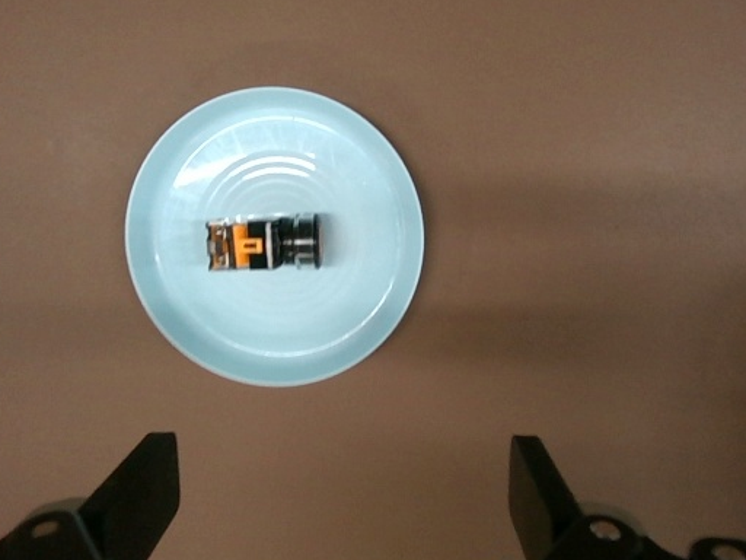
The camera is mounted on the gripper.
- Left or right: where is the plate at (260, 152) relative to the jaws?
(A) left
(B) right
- (A)
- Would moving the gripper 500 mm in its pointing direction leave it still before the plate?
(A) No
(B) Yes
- (A)
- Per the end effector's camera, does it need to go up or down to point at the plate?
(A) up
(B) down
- (A)
